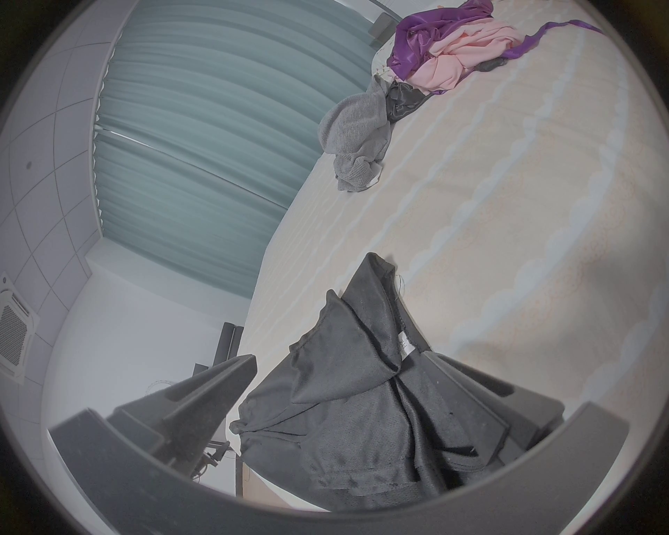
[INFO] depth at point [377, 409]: 12.1 cm.
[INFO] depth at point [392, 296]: 16.7 cm.
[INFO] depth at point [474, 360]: 9.0 cm.
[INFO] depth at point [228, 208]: 155.5 cm.
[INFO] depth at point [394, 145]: 28.0 cm.
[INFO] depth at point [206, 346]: 183.7 cm.
